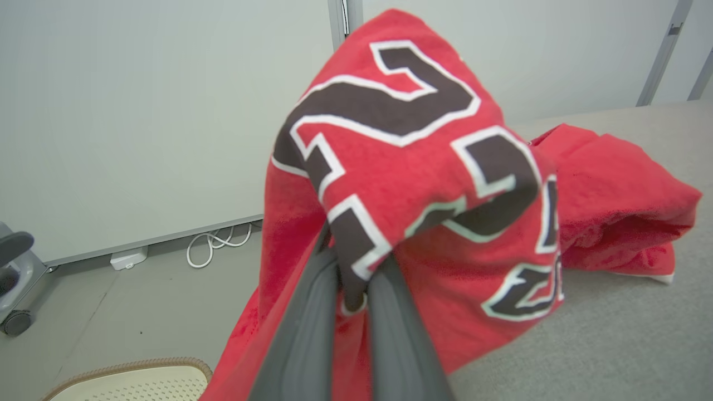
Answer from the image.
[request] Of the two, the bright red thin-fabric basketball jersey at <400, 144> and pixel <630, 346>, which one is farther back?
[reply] pixel <630, 346>
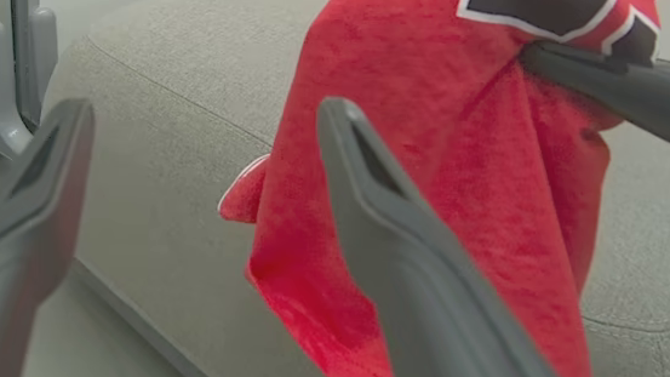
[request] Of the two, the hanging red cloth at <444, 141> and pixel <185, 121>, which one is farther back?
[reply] pixel <185, 121>
